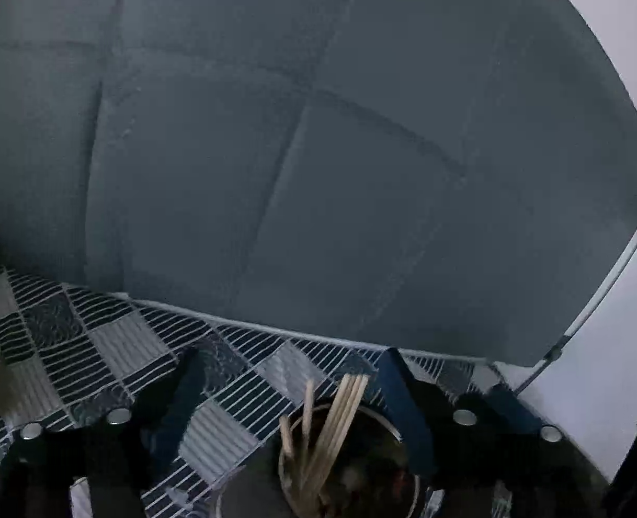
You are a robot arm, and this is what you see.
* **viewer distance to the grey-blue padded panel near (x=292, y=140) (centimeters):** 29.4
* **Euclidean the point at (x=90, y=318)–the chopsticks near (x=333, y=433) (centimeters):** 32.5
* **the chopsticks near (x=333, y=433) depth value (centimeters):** 19.1
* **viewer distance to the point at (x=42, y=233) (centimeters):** 29.2
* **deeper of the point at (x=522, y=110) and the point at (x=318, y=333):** point at (x=318, y=333)
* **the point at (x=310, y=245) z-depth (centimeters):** 36.9
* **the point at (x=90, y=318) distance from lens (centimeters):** 32.1
